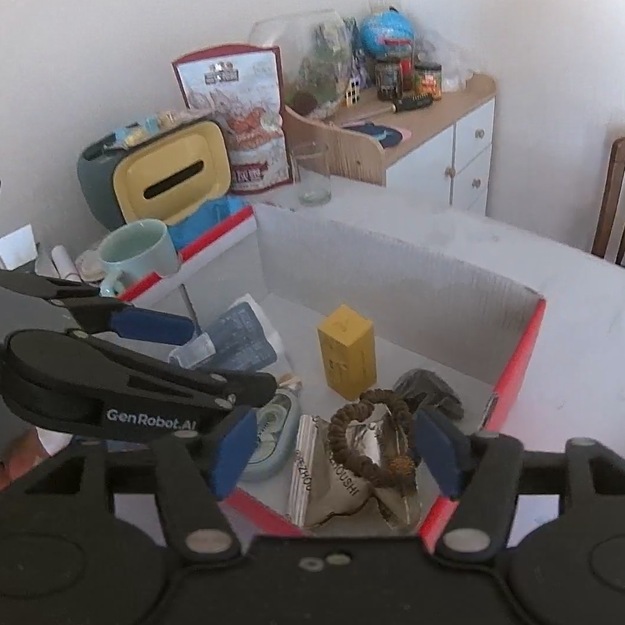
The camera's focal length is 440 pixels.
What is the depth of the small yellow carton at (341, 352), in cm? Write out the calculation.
True size: about 4.2 cm
Endpoints: (321, 357), (374, 346)
Apparent size = sqrt((374 - 321)^2 + (357 - 346)^2) = 54 px
Distance = focal length * true size / apparent size = 440 * 4.2 / 54 = 34.2 cm
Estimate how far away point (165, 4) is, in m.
0.564
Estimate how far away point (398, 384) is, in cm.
32.0
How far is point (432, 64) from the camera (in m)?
0.865
